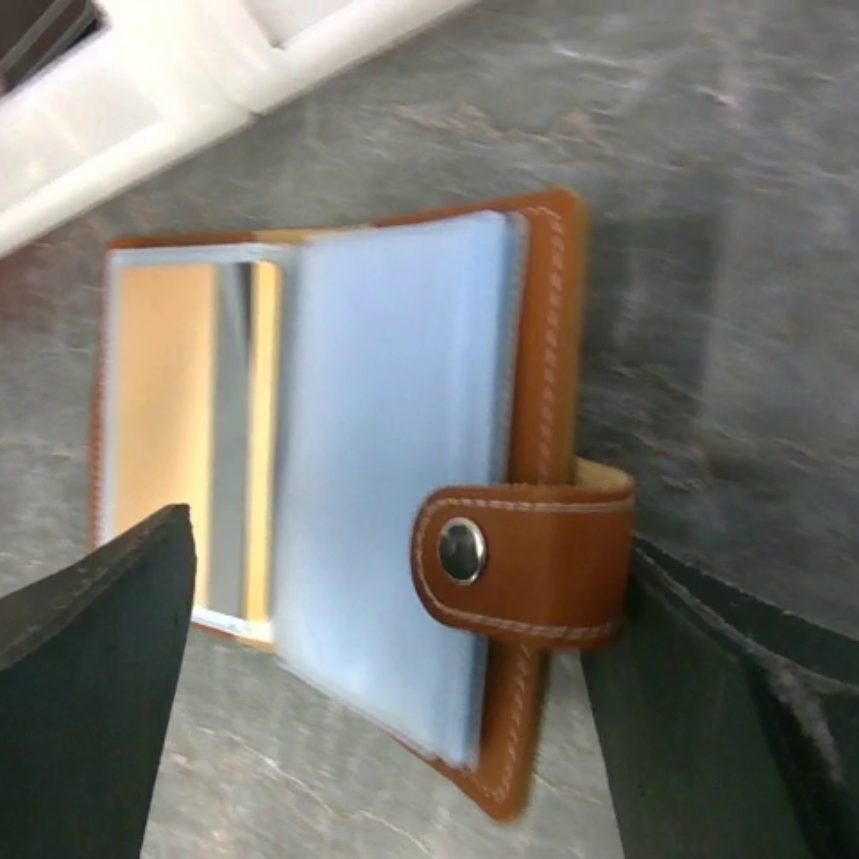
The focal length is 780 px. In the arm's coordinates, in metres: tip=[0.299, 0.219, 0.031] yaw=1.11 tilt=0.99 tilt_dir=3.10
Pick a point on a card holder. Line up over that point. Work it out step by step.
Card holder: at (432, 541)
Going straight down, the gripper lands at: (379, 518)
Error right in the picture ≈ 0.025 m
Error up in the picture ≈ 0.001 m
Picture right, in the arm's axes = (cos(yaw), sin(yaw)) = (cos(1.11), sin(1.11)) = (0.445, 0.896)
Picture up, in the arm's axes = (-sin(yaw), cos(yaw)) = (-0.896, 0.445)
Move = error right * picture right + error up * picture up = 0.025 * (0.445, 0.896) + 0.001 * (-0.896, 0.445) = (0.010, 0.023) m
Target = tip + move = (0.299, 0.219) + (0.010, 0.023) = (0.309, 0.242) m
Distance to move = sqrt(0.010^2 + 0.023^2) = 0.025 m
Lined up before the move (within 0.02 m)? 0.025 >= 0.02, so no
